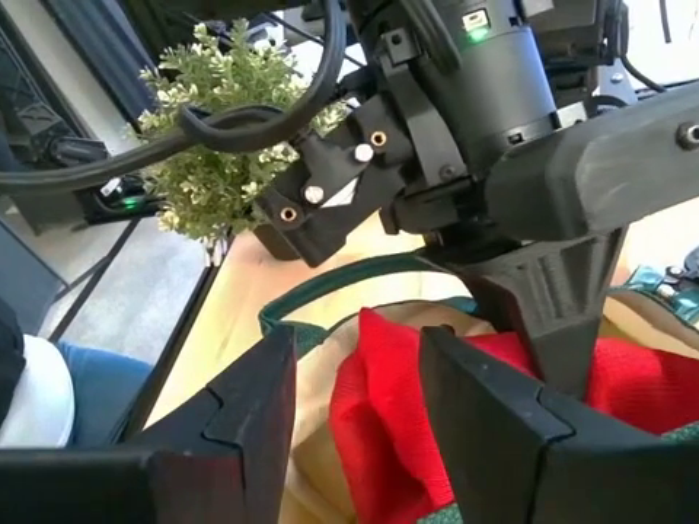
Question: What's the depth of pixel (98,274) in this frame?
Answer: 81.9 in

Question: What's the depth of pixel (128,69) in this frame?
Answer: 93.5 in

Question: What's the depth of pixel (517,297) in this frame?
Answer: 6.4 in

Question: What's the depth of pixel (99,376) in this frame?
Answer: 17.9 in

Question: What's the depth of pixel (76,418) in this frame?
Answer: 16.8 in

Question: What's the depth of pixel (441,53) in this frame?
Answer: 6.0 in

